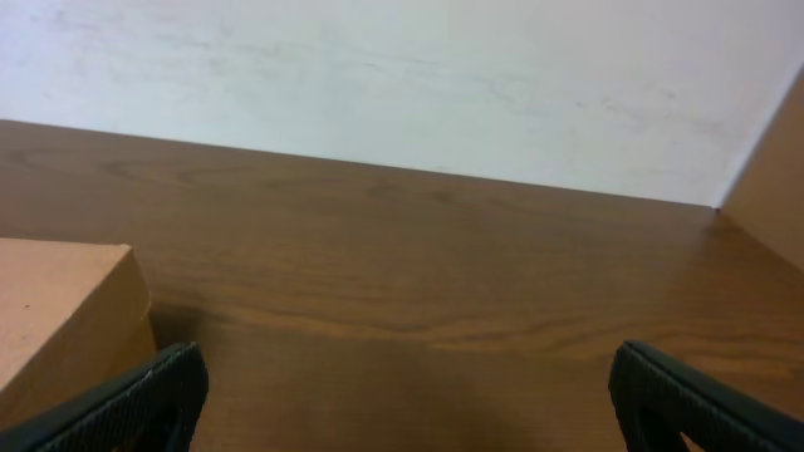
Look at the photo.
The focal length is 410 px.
If the hand keeps moving straight where it points, how far until the fingertips are level with the box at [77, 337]?
Answer: 72 millimeters
Is the box left or right of the robot hand?
Answer: Left
